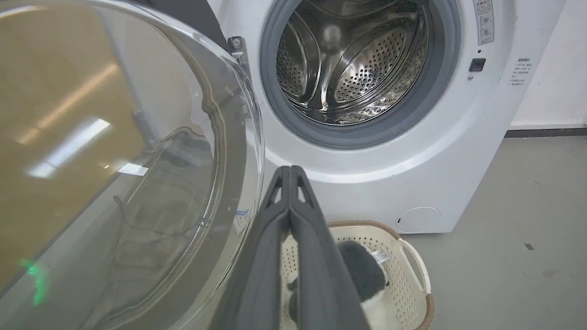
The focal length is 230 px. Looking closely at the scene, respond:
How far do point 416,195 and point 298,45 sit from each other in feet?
1.783

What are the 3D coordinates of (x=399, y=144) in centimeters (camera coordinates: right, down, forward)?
(22.1, -4.2, 47.9)

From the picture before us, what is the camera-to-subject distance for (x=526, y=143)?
0.965 meters

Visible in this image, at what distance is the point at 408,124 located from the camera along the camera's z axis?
44.8 cm

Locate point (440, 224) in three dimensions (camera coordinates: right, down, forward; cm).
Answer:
(38.8, 15.9, 60.6)

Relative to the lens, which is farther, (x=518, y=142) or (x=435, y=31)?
(x=518, y=142)

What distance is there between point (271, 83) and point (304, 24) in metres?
0.378

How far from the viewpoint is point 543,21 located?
311 millimetres

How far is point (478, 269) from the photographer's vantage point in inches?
22.45

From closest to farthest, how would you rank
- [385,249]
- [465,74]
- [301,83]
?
[465,74] < [385,249] < [301,83]

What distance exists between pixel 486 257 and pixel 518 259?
0.084 meters

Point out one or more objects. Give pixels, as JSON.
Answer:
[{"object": "door", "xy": [113, 160]}]

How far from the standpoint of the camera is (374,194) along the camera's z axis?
54.6 cm

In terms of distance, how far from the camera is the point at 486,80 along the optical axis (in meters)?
0.387

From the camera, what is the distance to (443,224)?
60.6cm

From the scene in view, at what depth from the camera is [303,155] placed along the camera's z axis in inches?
19.78

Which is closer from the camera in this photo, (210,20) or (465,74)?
(210,20)

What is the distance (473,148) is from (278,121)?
400 millimetres
